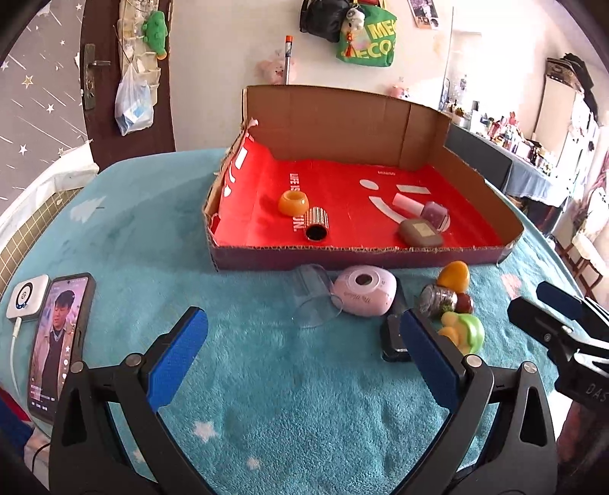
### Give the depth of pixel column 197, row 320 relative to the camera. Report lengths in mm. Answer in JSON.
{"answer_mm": 98}

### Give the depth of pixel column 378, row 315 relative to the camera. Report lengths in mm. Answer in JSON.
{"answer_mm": 174}

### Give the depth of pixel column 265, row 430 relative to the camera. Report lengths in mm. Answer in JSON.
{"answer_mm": 113}

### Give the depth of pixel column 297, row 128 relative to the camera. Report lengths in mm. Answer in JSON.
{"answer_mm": 364}

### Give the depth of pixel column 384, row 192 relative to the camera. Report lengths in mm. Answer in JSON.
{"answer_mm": 351}

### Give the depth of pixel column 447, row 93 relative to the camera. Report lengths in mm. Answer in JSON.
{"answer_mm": 1165}

